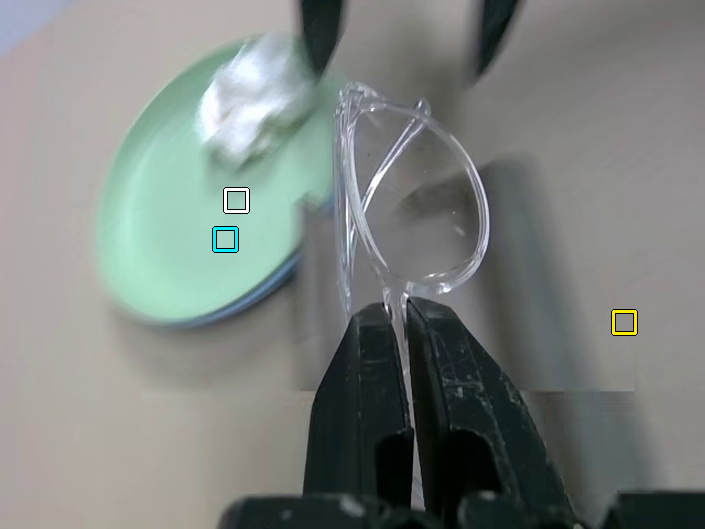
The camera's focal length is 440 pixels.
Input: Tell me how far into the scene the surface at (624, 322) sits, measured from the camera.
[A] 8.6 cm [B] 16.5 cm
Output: [B] 16.5 cm
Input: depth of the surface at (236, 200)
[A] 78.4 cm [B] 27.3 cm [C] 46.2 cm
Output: [B] 27.3 cm
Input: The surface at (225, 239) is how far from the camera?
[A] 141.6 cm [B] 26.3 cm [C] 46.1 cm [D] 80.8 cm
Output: [B] 26.3 cm
